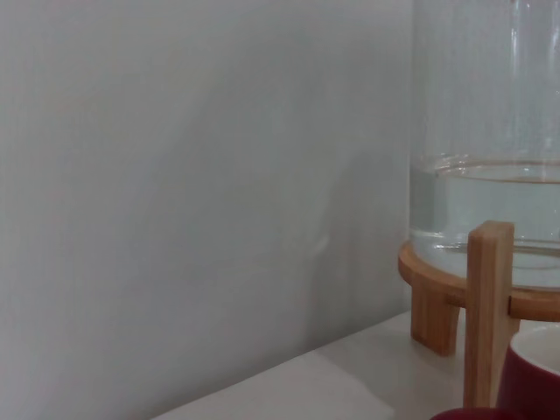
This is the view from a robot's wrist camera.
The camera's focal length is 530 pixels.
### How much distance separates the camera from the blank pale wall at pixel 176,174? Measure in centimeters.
That's 35.5 cm.

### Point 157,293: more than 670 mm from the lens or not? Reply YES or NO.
NO

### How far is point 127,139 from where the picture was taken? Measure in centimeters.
Somewhere near 33.1 cm.

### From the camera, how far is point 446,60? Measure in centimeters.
Roughly 33.2 cm from the viewpoint.

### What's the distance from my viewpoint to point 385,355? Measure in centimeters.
Roughly 43.0 cm from the viewpoint.

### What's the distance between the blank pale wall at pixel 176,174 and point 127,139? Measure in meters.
About 0.040 m apart.

